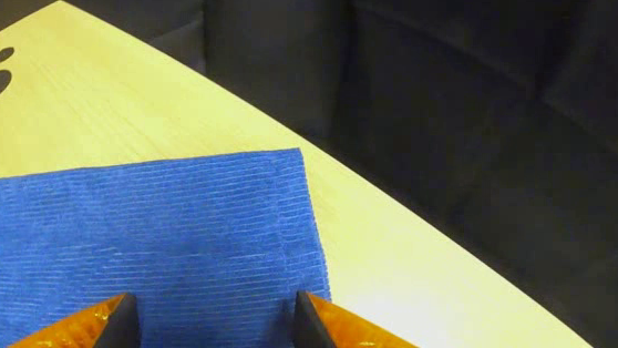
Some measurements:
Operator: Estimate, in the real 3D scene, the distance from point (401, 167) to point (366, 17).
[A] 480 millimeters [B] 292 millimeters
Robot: [B] 292 millimeters
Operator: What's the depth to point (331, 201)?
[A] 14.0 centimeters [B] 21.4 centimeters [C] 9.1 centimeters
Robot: [B] 21.4 centimeters
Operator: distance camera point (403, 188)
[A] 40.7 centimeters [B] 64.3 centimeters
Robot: [B] 64.3 centimeters
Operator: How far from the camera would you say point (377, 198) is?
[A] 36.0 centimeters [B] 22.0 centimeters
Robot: [B] 22.0 centimeters
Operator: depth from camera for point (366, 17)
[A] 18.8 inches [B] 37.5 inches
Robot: [A] 18.8 inches
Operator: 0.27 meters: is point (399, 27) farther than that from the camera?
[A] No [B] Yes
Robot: [B] Yes
